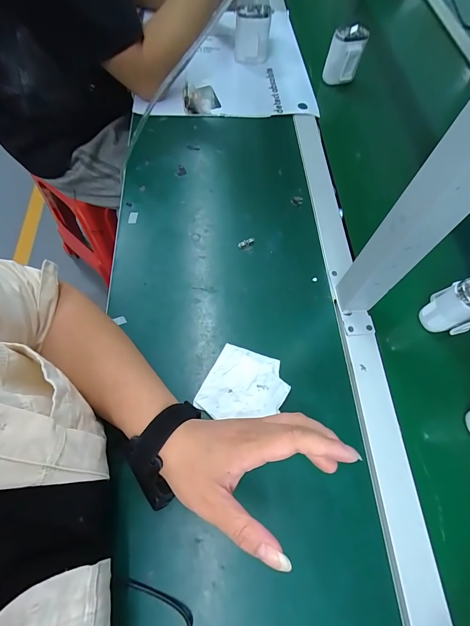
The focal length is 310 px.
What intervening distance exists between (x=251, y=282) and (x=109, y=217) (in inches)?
24.24

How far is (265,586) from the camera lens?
0.287m

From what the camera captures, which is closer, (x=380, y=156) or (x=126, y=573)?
(x=126, y=573)

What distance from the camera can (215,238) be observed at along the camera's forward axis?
454 millimetres

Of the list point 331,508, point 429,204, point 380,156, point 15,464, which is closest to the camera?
point 15,464

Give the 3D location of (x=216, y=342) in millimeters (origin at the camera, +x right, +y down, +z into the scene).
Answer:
(-23, 37, 385)

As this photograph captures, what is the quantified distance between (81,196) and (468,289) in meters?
0.839

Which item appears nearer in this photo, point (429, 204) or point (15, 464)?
point (15, 464)

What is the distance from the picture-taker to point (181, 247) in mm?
444

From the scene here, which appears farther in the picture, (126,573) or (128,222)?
(128,222)

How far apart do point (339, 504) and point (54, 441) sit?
0.280 metres

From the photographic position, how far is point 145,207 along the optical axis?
477mm

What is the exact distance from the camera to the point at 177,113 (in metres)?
0.574

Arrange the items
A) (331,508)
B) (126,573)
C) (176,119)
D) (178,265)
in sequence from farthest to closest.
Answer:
(176,119)
(178,265)
(331,508)
(126,573)

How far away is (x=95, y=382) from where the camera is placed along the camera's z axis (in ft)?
0.934

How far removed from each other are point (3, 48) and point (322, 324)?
2.459 feet

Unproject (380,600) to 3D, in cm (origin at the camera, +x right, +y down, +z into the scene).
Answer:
(13.6, 27.1, 29.1)

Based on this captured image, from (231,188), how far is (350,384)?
0.340 m

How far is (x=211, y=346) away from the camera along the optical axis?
38.3cm

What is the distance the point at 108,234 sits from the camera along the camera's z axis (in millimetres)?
928

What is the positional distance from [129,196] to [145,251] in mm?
105

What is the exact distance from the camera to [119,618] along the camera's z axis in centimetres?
26.6

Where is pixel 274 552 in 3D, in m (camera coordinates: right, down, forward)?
(0.025, 0.153, 0.198)
